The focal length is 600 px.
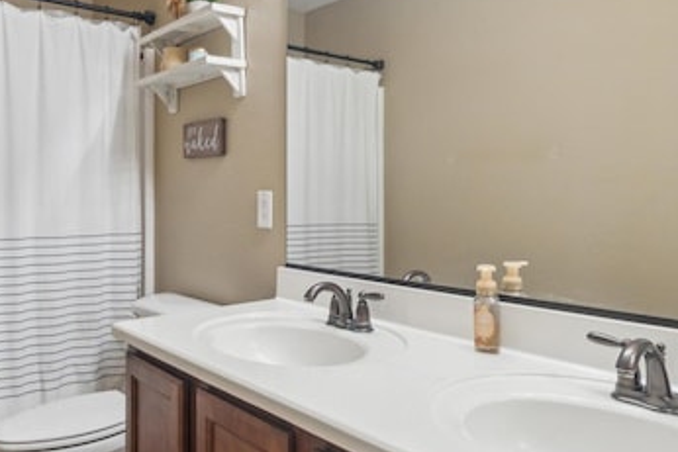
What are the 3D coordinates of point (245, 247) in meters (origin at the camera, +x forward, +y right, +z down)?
(2.11, -0.33, 0.07)

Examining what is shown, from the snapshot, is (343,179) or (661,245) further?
(343,179)

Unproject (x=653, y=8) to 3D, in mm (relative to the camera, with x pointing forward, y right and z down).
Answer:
(1094, 582, -404)

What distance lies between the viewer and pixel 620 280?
45.2 inches

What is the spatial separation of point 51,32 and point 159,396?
1.73m

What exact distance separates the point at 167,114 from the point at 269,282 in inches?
40.1

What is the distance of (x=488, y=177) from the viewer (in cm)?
137

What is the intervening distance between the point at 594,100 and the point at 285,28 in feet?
3.43

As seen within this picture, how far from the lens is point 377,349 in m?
1.32

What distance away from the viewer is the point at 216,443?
4.08 ft

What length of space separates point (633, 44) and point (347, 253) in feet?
3.04

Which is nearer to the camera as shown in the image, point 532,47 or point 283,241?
point 532,47

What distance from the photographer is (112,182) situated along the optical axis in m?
2.58

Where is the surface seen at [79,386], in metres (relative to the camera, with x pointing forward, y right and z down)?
(2.52, -1.09, 0.67)

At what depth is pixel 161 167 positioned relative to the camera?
263cm

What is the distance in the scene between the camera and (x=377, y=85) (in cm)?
162

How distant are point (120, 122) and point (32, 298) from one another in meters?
0.82

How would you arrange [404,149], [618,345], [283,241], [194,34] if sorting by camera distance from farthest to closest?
[194,34] > [283,241] > [404,149] > [618,345]

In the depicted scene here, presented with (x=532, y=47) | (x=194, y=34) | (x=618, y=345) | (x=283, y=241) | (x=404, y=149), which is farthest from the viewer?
(x=194, y=34)

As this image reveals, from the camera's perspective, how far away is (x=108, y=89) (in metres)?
2.56

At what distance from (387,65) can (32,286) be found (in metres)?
1.70

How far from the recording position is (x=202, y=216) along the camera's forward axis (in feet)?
7.68

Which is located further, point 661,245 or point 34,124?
point 34,124
